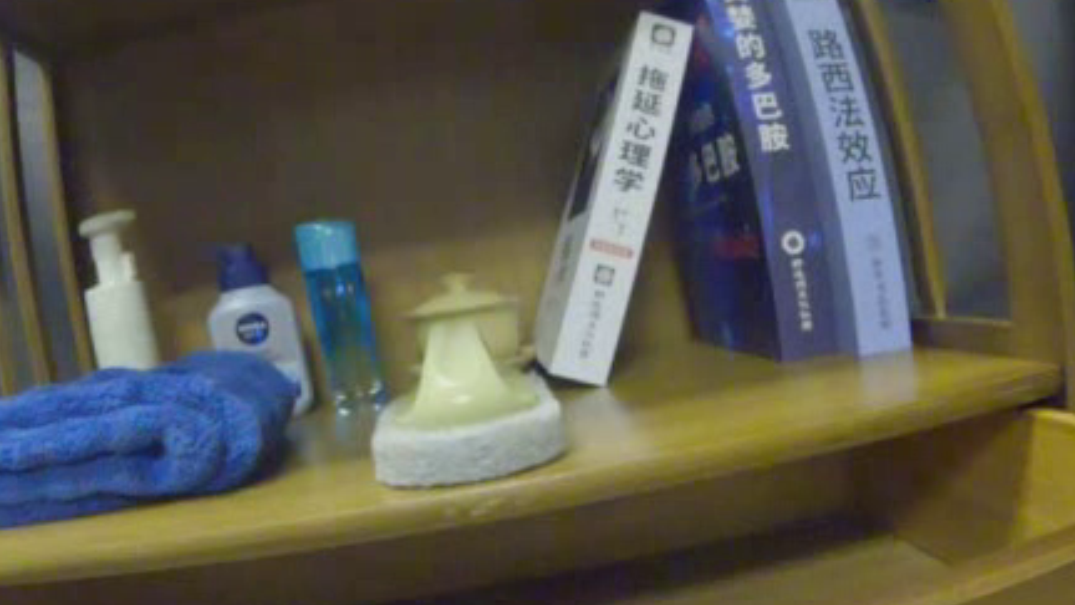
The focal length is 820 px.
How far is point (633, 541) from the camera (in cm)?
46.6
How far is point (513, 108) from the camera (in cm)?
58.9
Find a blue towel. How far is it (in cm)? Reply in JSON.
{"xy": [118, 439], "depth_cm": 31.9}
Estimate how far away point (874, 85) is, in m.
0.365
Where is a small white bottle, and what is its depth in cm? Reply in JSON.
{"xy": [250, 314], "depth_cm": 53.7}
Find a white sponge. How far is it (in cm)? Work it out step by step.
Location: (461, 451)
Opposite edges: (371, 454), (562, 424)
Apparent size = √((562 - 371)² + (454 - 424)²) = 193 px
Actual size ≈ 7.0 cm
Distance from the camera = focal length · actual size / apparent size = 820 · 7.0 / 193 = 29.7 cm
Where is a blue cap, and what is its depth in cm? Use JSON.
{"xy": [327, 235], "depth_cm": 51.2}
